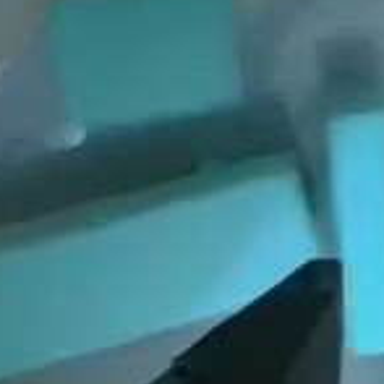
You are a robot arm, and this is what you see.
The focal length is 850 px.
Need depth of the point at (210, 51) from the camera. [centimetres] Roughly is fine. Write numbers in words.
nineteen centimetres
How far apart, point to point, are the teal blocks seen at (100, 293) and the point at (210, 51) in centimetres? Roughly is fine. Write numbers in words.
six centimetres
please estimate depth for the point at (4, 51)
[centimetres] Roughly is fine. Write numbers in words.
twenty-one centimetres
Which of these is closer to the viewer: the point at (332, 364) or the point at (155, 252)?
the point at (332, 364)
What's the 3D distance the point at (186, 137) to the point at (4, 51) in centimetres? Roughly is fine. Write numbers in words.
five centimetres
